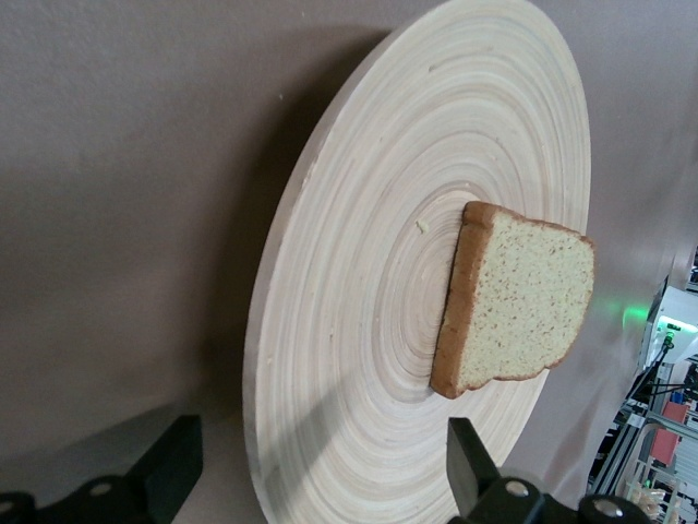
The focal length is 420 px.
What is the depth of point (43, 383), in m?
0.120
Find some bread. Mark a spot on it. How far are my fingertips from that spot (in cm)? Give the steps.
Where the fingertips would meet: pixel (325, 426), depth ≈ 16.4 cm
Bread: pixel (521, 277), depth ≈ 26.5 cm
Ahead = object depth - fingertip depth = 26.5 - 16.4 = 10.1 cm
Right of the fingertips ≈ 11.7 cm
Down from the fingertips ≈ -5.5 cm
Straight-line distance = sqrt(ahead^2 + right^2 + down^2) = sqrt(10.1^2 + 11.7^2 + (-5.5)^2) = 16.4 cm
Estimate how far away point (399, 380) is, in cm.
23.4
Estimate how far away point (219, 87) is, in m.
0.138
